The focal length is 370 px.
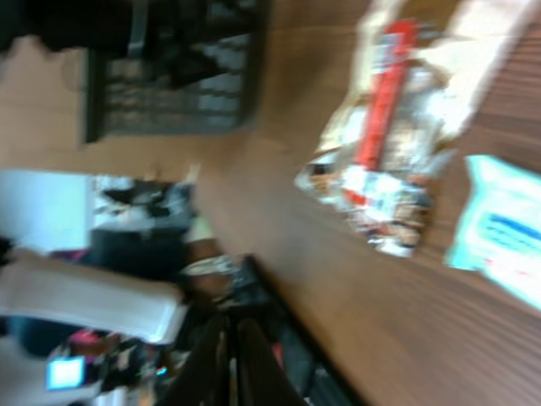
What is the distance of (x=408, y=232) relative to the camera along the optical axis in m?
0.32

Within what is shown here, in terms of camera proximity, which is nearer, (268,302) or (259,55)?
(268,302)

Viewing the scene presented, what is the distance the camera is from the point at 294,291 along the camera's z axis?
0.50 meters

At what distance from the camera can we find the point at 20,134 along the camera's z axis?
2.422 ft

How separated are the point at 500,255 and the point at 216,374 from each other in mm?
238

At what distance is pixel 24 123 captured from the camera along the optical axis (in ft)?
2.40

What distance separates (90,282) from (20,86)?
0.56 m

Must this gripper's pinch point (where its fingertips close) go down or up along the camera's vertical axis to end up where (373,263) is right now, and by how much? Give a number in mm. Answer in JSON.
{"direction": "down", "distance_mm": 26}

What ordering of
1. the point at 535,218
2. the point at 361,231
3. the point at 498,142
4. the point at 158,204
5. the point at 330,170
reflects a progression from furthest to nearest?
the point at 158,204 > the point at 330,170 > the point at 361,231 > the point at 498,142 > the point at 535,218

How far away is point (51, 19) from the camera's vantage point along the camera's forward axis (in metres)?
0.31

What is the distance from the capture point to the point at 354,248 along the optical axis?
0.40 meters

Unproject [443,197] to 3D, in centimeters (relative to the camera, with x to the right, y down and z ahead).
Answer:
(13.9, -0.4, 30.8)

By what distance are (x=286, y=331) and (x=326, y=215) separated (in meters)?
0.16

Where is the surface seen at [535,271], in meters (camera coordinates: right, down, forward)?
(0.156, 0.040, 0.229)

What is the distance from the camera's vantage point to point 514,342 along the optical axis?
10.16 inches

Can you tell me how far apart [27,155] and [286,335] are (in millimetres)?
689

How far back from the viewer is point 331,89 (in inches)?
17.44

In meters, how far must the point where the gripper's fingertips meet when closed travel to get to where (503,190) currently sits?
0.22

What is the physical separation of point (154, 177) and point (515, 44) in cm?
82.6

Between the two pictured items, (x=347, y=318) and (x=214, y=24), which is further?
(x=347, y=318)

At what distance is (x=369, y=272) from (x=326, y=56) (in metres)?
0.26

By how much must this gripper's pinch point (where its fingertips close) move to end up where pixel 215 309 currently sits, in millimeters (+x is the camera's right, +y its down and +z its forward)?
(-60, 99, 360)

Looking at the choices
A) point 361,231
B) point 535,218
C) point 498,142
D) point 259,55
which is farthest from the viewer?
point 259,55

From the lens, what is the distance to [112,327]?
0.38 m

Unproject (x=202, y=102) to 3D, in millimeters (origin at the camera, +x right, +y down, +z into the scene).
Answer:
(-107, -157, 561)

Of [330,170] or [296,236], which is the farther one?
[296,236]

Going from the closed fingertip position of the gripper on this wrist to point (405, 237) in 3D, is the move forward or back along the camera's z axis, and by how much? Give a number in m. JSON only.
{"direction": "forward", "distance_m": 0.222}
